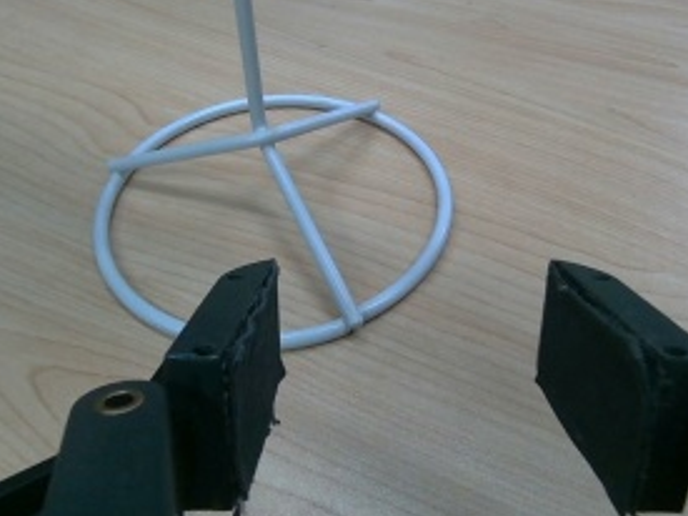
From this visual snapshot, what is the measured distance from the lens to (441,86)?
0.267m

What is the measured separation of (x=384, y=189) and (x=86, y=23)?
0.714 feet

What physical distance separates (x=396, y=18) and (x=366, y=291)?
7.77 inches

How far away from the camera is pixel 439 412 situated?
15.7 cm

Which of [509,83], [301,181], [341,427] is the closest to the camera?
[341,427]

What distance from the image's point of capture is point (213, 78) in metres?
0.275

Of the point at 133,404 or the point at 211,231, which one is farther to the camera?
the point at 211,231

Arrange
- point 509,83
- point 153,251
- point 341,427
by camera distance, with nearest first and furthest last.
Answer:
point 341,427, point 153,251, point 509,83

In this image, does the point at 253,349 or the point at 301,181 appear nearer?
the point at 253,349

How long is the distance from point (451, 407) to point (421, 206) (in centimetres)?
8.4

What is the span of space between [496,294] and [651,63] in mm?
184

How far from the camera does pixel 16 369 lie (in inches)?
6.74

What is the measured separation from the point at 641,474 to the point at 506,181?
0.164m

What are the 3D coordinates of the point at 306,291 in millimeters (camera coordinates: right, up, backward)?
(-13, -12, -187)

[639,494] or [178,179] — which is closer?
[639,494]

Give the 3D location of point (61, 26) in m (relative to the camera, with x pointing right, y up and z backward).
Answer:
(-0.161, 0.132, -0.316)

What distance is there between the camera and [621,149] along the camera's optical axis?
0.767 ft

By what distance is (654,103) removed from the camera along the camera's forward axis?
0.835 feet

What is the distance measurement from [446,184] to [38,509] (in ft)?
0.582

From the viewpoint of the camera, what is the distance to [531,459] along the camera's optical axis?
148 mm

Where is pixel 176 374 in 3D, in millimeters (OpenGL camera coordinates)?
(-21, -15, -70)

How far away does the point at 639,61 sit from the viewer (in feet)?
0.918

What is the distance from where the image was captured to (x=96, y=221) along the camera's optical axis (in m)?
0.206
